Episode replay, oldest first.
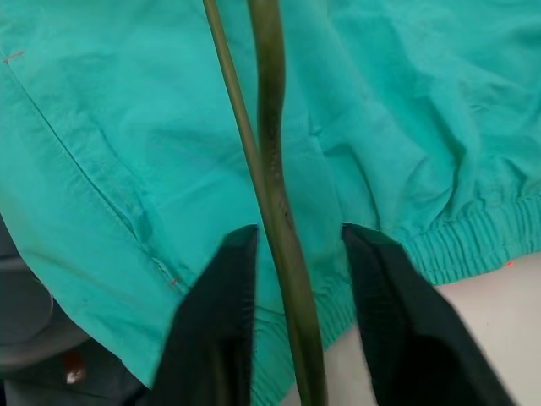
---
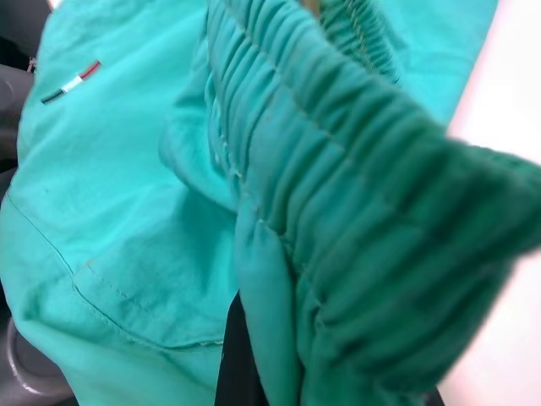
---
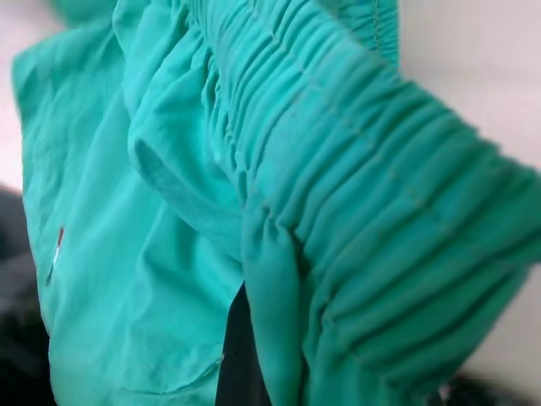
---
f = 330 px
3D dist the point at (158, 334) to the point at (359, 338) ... 7 cm
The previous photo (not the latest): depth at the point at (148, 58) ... 14 cm
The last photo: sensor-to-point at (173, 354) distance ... 11 cm
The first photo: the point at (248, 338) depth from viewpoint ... 7 cm
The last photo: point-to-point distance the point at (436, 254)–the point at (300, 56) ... 5 cm
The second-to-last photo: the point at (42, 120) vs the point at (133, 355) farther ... The point at (42, 120)
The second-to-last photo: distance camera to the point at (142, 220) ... 11 cm
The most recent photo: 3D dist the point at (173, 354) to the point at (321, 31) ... 10 cm
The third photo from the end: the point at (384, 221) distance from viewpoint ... 13 cm
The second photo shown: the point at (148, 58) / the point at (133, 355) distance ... 11 cm
